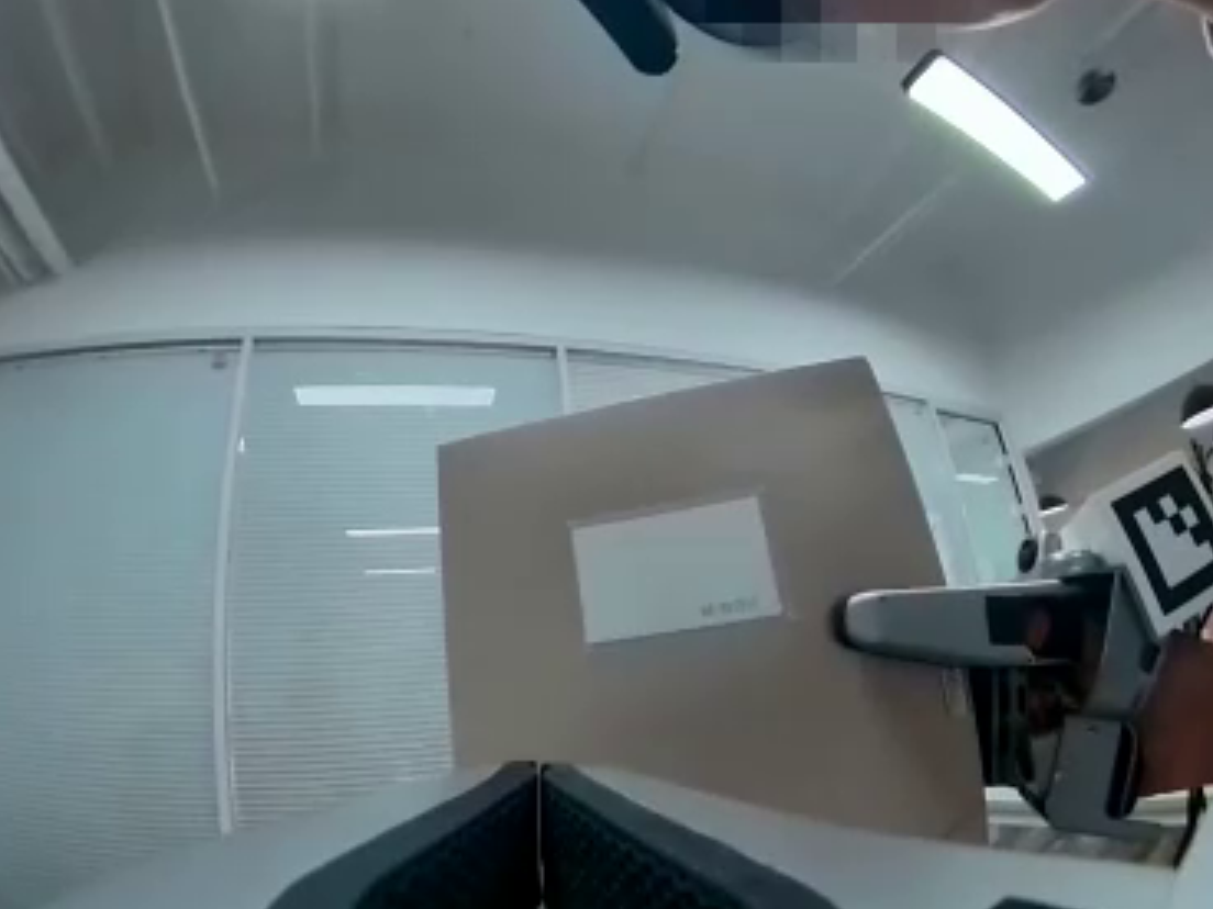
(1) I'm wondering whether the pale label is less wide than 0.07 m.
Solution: yes
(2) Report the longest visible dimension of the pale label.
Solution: It comes to about 0.088 m.
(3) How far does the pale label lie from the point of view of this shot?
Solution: Close to 0.218 m.
